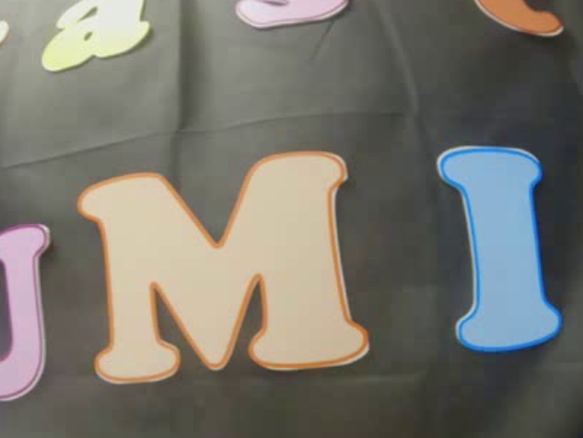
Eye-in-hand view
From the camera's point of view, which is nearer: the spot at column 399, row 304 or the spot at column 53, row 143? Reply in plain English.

The spot at column 399, row 304, by the look of it.

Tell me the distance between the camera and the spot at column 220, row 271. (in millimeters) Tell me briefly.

Depth: 569 millimeters.

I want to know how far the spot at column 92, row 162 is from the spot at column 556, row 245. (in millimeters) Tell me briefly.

About 659 millimeters apart.

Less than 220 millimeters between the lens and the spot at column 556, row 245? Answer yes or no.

no

